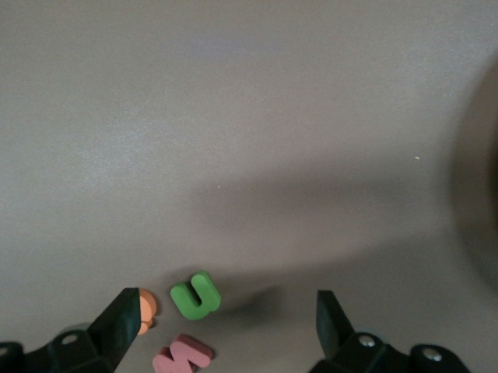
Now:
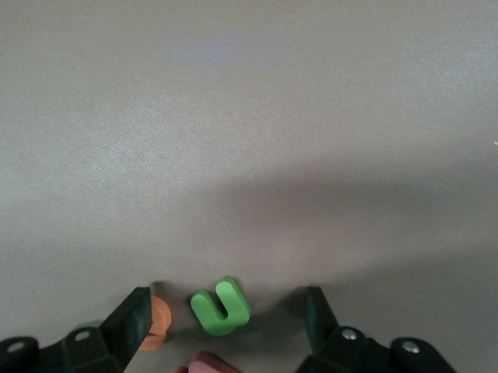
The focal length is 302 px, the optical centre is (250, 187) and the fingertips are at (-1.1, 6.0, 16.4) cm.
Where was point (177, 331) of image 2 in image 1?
[161, 317]
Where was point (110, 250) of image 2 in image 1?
[101, 251]
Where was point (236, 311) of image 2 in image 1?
[209, 299]
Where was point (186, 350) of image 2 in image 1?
[168, 332]
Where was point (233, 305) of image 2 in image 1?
[206, 295]
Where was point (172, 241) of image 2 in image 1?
[155, 242]
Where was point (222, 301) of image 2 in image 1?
[197, 291]
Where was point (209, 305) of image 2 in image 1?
[186, 295]
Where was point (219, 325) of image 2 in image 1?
[195, 311]
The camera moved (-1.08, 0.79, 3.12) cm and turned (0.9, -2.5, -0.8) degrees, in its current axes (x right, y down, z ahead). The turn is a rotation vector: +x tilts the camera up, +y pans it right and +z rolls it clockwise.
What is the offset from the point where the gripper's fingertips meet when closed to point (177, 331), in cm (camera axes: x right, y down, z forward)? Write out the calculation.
Match in image 1: (161, 317)
Lens distortion: small
Corrected for the turn = (161, 317) rotated by (-0.9, 2.5, 0.8) degrees = (173, 320)
Shift in y = 320 - 331 = -11 px
Pixels from centre = 320 - 187 = 133 px
Depth = (focal length * move down - pixels from centre * move ahead) / shift = (302 * 0.79 - 133 * 3.12) / (-11) = (238.58 - 414.96) / (-11) = -176.38 / (-11) = 16.0 cm
Right of the camera = (x - centre x) * depth / focal length = (177 - 250) * 16.0 / 302 = -3.9 cm
Down from the camera = (y - centre y) * depth / focal length = (331 - 187) * 16.0 / 302 = 7.6 cm
From the fingertips = (right, down, depth) - fingertips = (-3.9, 7.6, 16.0) - (-1.1, 6.0, 16.4) = (-2.8, 1.6, -0.4) cm
Is that point where the fingertips would close? maybe
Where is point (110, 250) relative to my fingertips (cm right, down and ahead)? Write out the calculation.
Match in image 1: (101, 251)
Lens distortion: small
Corrected for the turn = (101, 251) rotated by (-0.9, 2.5, 0.8) degrees = (116, 253)
Shift in x = 116 - 110 = 6 px, too small to triangulate
Depth by eye ≈ 15.5 cm
Right of the camera = (x - centre x) * depth / focal length = (110 - 250) * 15.5 / 302 = -7.2 cm
Down from the camera = (y - centre y) * depth / focal length = (250 - 187) * 15.5 / 302 = 3.2 cm
From the fingertips = (right, down, depth) - fingertips = (-7.2, 3.2, 15.5) - (-1.1, 6.0, 16.4) = (-6.1, -2.8, -0.9) cm
Is that point where the fingertips would close? no
